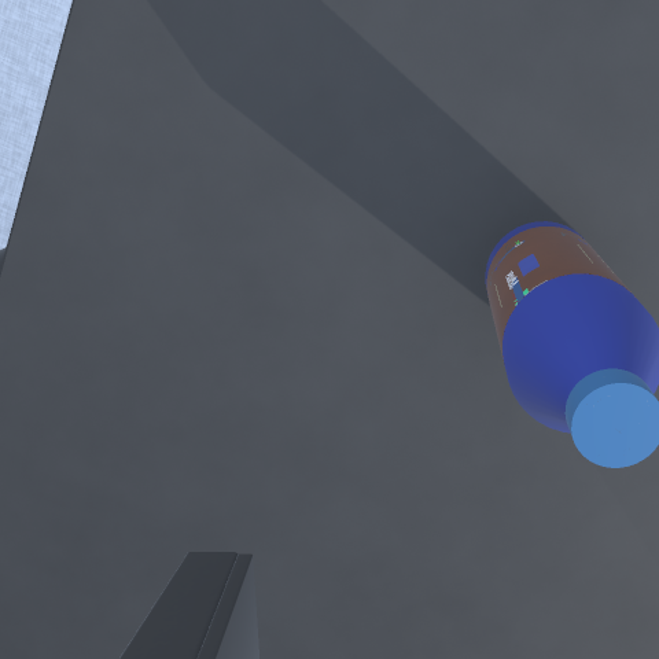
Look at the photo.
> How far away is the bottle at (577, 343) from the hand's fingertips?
Approximately 17.5 centimetres.
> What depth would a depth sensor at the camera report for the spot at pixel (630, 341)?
Somewhere near 29.4 centimetres.
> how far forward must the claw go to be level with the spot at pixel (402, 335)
33.6 centimetres ahead.
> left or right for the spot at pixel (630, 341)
Pretty sure it's right.
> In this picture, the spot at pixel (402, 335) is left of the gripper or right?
Should be left.
